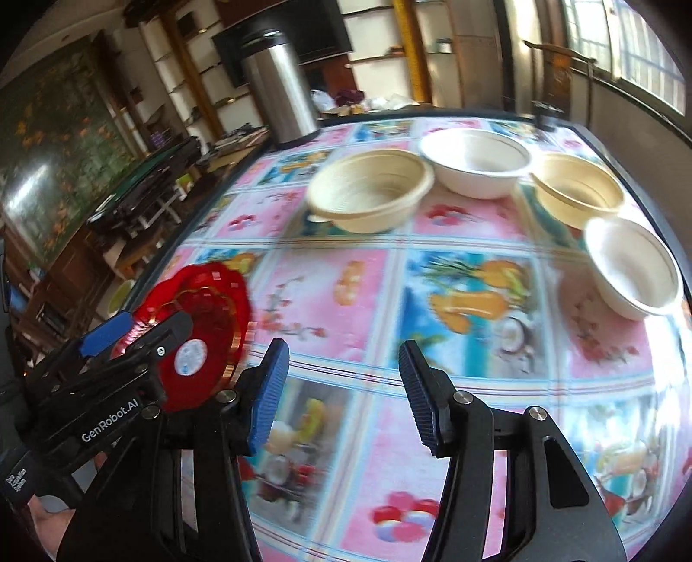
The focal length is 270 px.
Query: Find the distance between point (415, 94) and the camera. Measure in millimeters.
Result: 1784 mm from the camera.
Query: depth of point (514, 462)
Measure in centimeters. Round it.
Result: It's 6 cm away.
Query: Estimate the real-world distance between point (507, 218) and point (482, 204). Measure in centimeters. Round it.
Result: approx 4 cm
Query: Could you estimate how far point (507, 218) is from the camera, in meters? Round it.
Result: The camera is 0.26 m from point (507, 218).
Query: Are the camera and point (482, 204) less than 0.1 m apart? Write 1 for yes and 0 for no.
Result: 0
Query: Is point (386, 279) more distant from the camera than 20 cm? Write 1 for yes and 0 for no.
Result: 1
